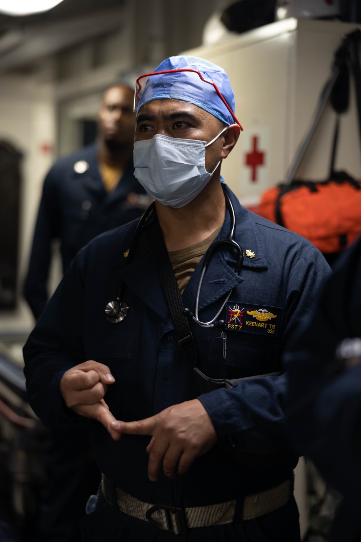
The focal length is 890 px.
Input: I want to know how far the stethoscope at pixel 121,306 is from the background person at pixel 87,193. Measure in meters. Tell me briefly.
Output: I get 1.16 m.
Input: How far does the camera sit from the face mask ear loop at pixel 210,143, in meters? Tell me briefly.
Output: That's 1.76 m.
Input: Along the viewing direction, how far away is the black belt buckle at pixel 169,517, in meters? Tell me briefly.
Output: It's 1.64 m away.
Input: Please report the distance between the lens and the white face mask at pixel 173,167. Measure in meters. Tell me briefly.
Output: It's roughly 1.74 m from the lens.
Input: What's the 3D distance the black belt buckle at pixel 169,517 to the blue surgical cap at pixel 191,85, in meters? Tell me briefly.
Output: They're about 0.83 m apart.
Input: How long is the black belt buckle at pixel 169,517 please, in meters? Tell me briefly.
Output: I make the black belt buckle at pixel 169,517 about 0.08 m.
